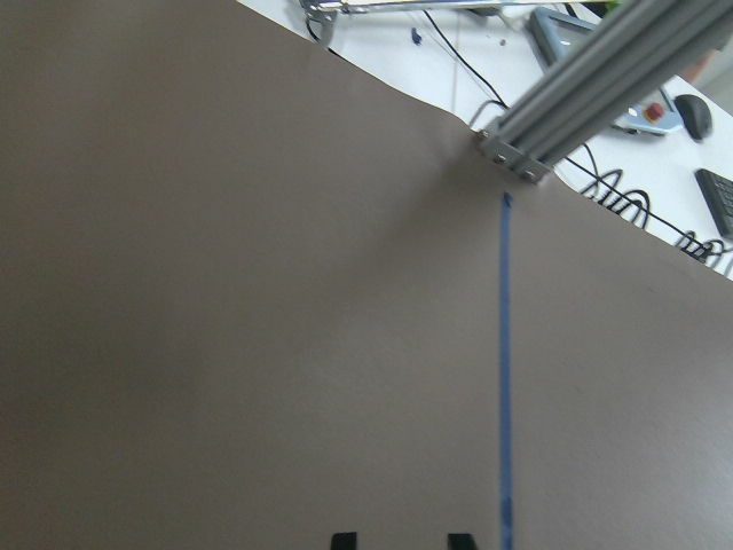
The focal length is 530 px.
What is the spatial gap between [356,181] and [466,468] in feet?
0.673

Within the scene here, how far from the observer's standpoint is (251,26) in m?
0.398

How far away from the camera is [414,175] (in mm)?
417

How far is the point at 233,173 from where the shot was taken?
0.332 m

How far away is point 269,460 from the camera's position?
0.854 feet

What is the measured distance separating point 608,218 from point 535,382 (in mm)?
239

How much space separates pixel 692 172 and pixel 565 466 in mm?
805

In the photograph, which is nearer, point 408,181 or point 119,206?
point 119,206

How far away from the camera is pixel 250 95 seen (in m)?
0.368

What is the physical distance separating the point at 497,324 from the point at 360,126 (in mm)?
183

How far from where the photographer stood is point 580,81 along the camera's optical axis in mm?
398

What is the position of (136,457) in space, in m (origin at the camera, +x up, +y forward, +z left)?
(-0.080, 0.237, 0.102)

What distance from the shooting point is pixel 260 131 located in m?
0.358

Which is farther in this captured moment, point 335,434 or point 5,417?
point 335,434

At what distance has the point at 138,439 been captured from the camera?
240 millimetres

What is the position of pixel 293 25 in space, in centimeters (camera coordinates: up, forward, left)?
(28.1, 59.4, 8.2)

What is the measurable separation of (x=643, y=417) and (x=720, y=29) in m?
0.286

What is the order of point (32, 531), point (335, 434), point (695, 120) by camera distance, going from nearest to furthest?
point (32, 531) → point (335, 434) → point (695, 120)

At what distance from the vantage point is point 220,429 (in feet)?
0.844

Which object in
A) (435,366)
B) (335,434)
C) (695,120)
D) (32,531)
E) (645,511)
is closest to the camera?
(32,531)

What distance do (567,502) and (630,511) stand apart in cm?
6.5

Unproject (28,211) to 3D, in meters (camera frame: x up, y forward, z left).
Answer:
(0.033, 0.262, 0.167)

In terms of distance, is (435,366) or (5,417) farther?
(435,366)
